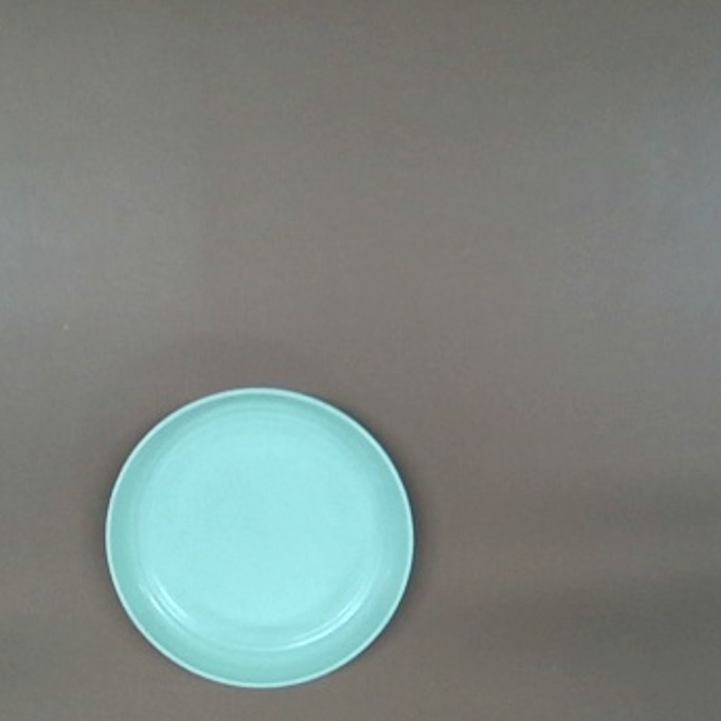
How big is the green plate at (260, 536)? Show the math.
True span ≈ 20.0 cm
Edges: (106, 538), (414, 538)
Span in pixels = 414 − 106 = 308 px
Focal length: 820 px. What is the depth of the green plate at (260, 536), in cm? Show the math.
Depth = focal length × true span / span in pixels = 820 × 20.0 / 308 = 53.2 cm
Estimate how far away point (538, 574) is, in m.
0.550
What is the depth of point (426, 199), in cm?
51.6
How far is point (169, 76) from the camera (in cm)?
51.0
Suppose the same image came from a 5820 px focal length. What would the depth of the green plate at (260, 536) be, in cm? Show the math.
Depth = focal length × true span / span in pixels = 5820 × 20.0 / 308 = 377.9 cm
